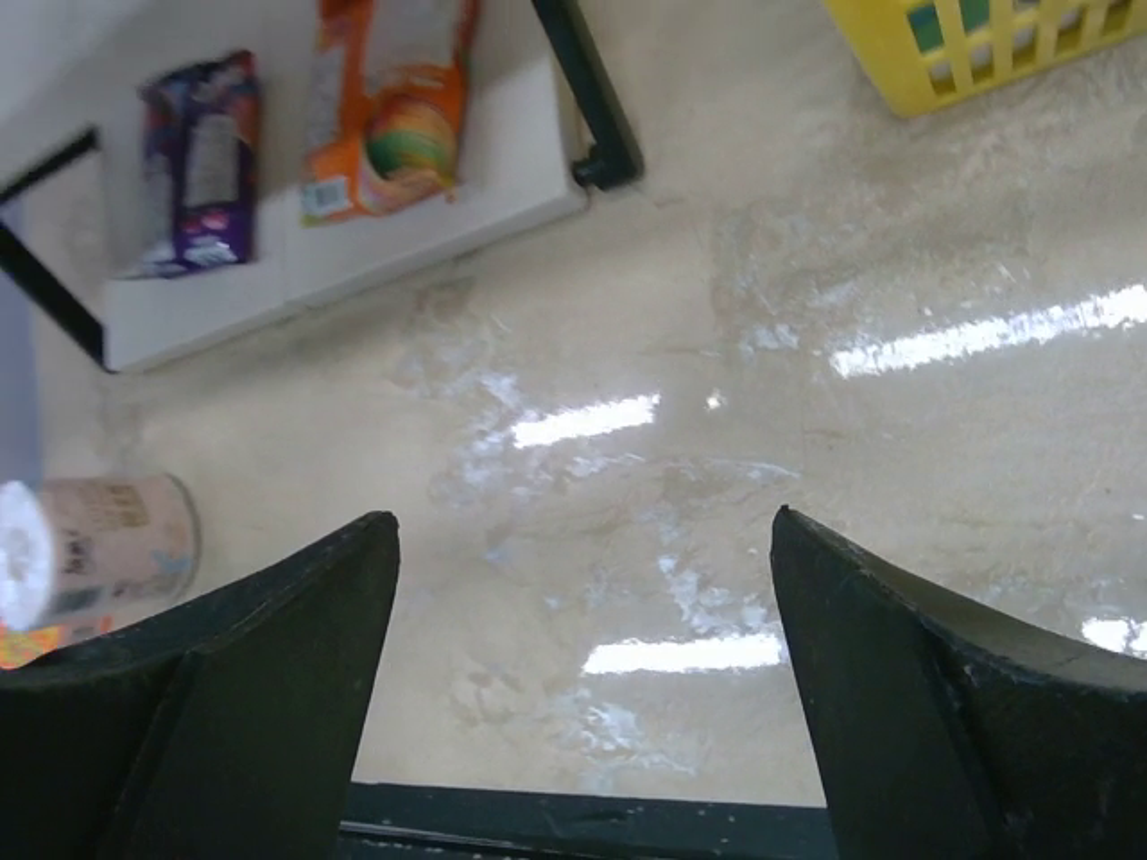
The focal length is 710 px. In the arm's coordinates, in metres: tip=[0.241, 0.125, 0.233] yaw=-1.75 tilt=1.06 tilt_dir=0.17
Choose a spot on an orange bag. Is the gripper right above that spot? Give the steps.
Orange bag: pixel (388, 76)
Spot straight below the gripper: (821, 512)
Gap right in the image ~ -0.207 m
Gap up in the image ~ 0.238 m
Image right, in the arm's axes = (cos(yaw), sin(yaw)) = (cos(-1.75), sin(-1.75)) = (-0.178, -0.984)
Image up, in the arm's axes = (-sin(yaw), cos(yaw)) = (0.984, -0.178)
Move = gap right * image right + gap up * image up = -0.207 * (-0.178, -0.984) + 0.238 * (0.984, -0.178) = (0.271, 0.161) m
New position = tip + move = (0.241, 0.125) + (0.271, 0.161) = (0.512, 0.286) m
Distance to move = sqrt(0.271**2 + 0.161**2) = 0.315 m
Lined up (within 0.02 m)? 0.315 >= 0.02, so no
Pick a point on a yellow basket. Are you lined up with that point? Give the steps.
Yellow basket: pixel (929, 54)
Spot straight below the gripper: (821, 512)
Gap right in the image ~ 0.060 m
Gap up in the image ~ 0.165 m
Image right, in the arm's axes = (cos(yaw), sin(yaw)) = (cos(-1.75), sin(-1.75)) = (-0.178, -0.984)
Image up, in the arm's axes = (-sin(yaw), cos(yaw)) = (0.984, -0.178)
Move = gap right * image right + gap up * image up = 0.060 * (-0.178, -0.984) + 0.165 * (0.984, -0.178) = (0.152, -0.088) m
New position = tip + move = (0.241, 0.125) + (0.152, -0.088) = (0.393, 0.037) m
Distance to move = sqrt(0.152**2 + (-0.088)**2) = 0.176 m
Lined up (within 0.02 m)? 0.176 >= 0.02, so no
